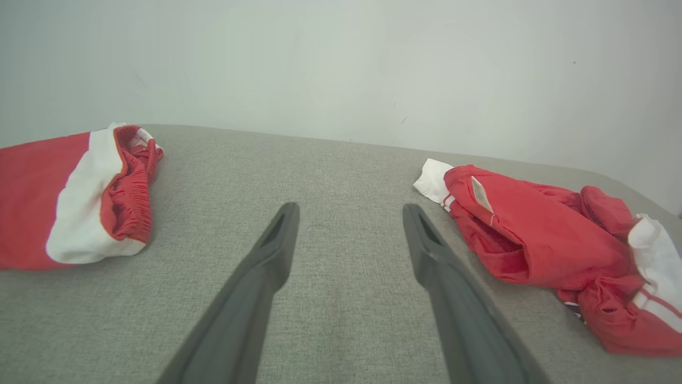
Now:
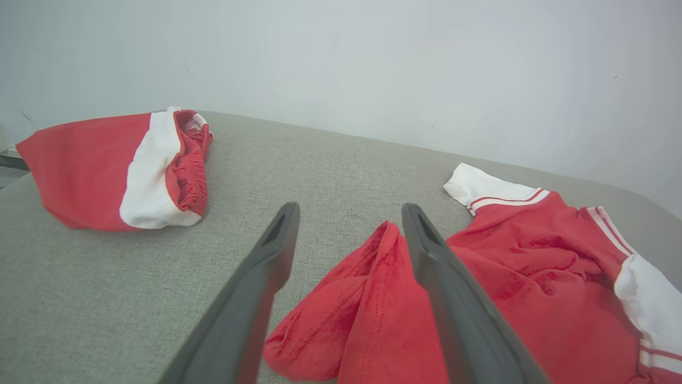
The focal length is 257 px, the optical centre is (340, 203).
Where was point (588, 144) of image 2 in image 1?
[551, 130]
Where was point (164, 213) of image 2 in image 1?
[98, 245]
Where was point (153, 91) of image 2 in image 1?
[103, 107]
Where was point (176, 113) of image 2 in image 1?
[116, 130]
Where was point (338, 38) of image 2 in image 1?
[295, 40]
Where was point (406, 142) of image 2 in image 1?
[375, 141]
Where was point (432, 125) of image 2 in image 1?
[400, 122]
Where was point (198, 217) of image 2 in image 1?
[142, 244]
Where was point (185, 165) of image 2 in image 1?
[124, 187]
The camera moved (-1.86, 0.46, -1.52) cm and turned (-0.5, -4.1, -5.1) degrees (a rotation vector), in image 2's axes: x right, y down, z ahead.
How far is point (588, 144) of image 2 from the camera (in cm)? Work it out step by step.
In image 1: (551, 130)
Lens distortion: too large to triangulate
Estimated depth ≈ 64.8 cm
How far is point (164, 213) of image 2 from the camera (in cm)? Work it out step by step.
In image 1: (98, 245)
Lens distortion: too large to triangulate
Estimated depth ≈ 18.8 cm
